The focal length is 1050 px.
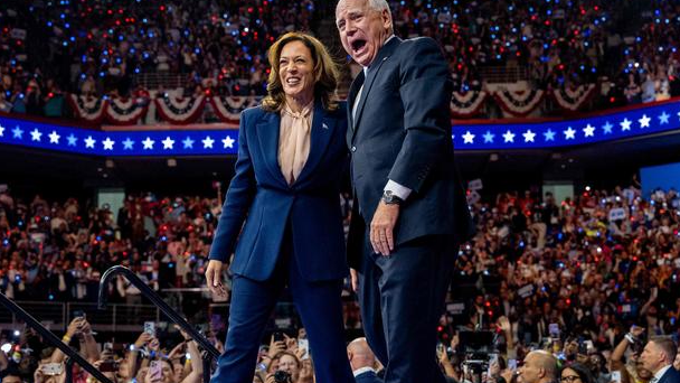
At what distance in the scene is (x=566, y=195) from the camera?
84.9 ft

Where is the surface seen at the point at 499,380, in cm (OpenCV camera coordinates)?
(128, 151, 839)

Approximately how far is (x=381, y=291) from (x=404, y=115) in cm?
58

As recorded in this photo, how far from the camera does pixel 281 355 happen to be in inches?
301

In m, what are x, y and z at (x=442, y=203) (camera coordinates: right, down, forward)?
(0.33, 0.04, 3.38)

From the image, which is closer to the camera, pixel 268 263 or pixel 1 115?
pixel 268 263

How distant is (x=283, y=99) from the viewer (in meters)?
3.99

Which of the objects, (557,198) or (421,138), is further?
(557,198)

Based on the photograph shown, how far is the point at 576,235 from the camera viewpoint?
1821cm

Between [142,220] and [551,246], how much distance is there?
7.83 m

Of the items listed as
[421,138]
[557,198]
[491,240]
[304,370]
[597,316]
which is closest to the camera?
[421,138]

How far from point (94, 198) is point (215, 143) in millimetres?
5558

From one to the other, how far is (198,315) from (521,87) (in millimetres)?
10444

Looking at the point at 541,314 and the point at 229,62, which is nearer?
the point at 541,314

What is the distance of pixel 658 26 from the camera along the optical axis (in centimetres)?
2281

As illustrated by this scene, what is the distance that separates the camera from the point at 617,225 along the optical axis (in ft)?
59.9

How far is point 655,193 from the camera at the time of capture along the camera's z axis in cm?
2035

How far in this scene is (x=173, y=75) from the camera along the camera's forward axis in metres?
22.9

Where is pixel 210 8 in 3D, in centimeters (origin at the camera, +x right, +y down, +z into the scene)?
(-305, -432, 2472)

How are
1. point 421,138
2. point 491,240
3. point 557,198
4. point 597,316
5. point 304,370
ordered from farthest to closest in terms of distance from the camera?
1. point 557,198
2. point 491,240
3. point 597,316
4. point 304,370
5. point 421,138

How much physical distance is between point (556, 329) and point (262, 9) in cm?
1455

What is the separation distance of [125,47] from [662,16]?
470 inches

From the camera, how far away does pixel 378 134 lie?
138 inches
